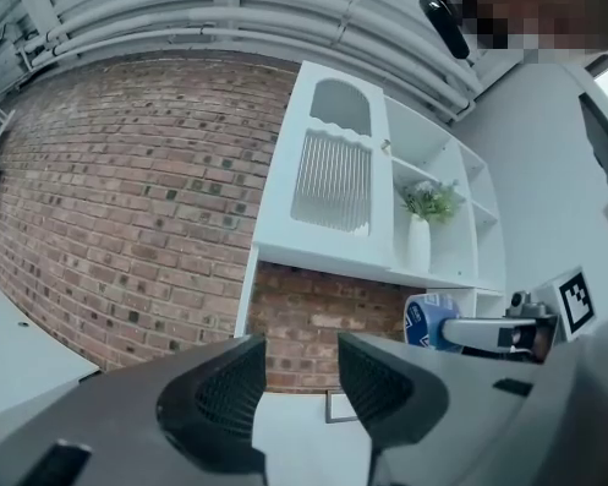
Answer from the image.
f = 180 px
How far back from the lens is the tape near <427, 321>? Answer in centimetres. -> approx. 18.3 centimetres
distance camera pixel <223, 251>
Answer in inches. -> approx. 24.6 inches
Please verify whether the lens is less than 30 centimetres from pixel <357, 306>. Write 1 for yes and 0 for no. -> 0
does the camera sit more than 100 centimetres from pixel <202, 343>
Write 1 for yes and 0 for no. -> 0
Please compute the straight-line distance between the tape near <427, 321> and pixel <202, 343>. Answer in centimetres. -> approx. 66.4 centimetres
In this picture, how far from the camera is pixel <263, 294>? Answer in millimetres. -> approx. 630 millimetres
